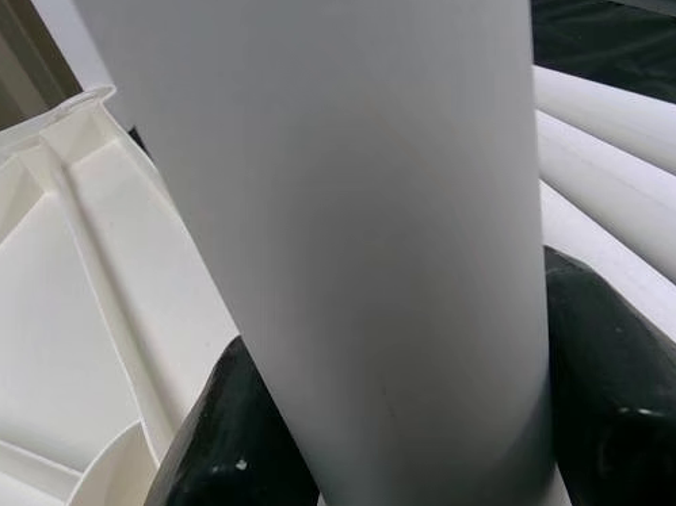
[INFO] Euclidean distance the surface at (308,428) to the surface at (362,390): 1.0cm
[INFO] distance from camera to the surface at (362,390): 5.5cm
[INFO] 3D dist the surface at (302,290) to the surface at (501,402): 2.5cm
[INFO] 3D distance between the surface at (355,470) and the surface at (537,356): 2.4cm
[INFO] the surface at (501,402) distance to camera: 5.8cm
